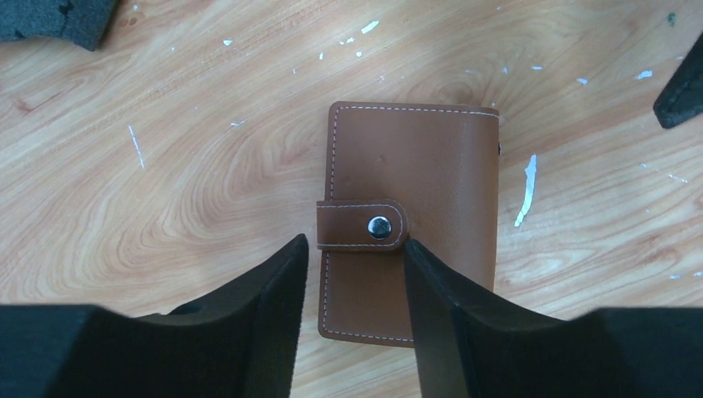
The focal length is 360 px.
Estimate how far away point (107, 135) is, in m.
0.184
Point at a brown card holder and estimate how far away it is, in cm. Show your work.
Location: (414, 199)
Edges: (403, 347), (410, 104)
Span in pixels = sqrt((410 - 403)^2 + (347 - 104)^2) = 243 px
Physical span: about 10.4 cm
Distance = focal length * physical span / span in pixels = 360 * 10.4 / 243 = 15.4 cm
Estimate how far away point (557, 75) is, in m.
0.162
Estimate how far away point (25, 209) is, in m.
0.192
